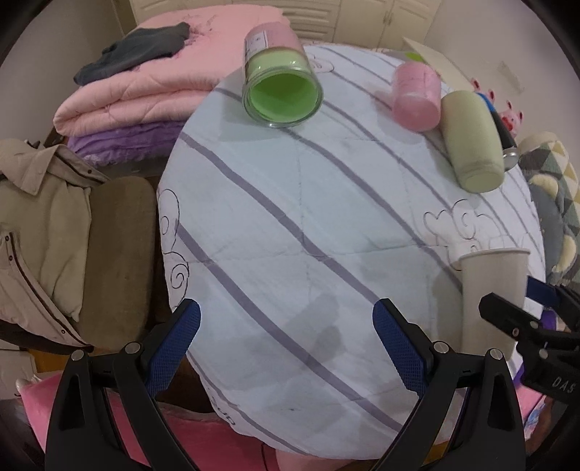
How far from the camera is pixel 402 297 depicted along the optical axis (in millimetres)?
150

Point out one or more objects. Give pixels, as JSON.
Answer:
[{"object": "jacket", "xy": [32, 225]}, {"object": "cup", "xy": [492, 273]}]

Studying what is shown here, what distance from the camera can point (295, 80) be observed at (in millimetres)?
151

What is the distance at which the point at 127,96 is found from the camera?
49.4 centimetres

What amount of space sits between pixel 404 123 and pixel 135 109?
2.595 feet

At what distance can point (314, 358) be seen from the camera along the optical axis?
13.3cm

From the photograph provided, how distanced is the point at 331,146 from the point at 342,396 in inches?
8.10

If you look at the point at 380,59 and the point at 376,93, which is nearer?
the point at 376,93

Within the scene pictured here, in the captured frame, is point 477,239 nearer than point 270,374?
No

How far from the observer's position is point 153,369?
6.0 centimetres

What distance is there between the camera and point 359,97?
217 mm

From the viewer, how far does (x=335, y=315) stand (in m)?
0.144

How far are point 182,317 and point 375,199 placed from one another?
164 mm

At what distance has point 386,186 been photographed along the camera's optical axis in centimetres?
18.0

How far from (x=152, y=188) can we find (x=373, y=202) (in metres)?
0.519

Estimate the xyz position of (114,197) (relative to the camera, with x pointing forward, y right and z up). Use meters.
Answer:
(0.469, -0.463, 0.110)

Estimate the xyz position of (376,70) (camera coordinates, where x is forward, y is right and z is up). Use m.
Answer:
(0.245, 0.138, 0.252)

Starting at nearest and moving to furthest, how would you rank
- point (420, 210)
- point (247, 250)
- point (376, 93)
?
point (247, 250)
point (420, 210)
point (376, 93)
